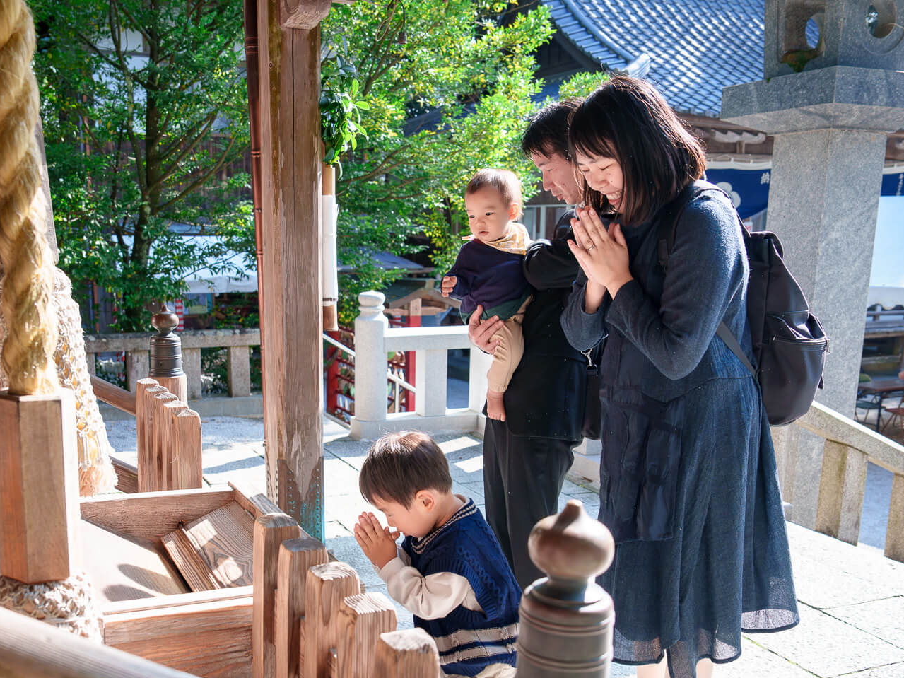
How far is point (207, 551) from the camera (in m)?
2.268
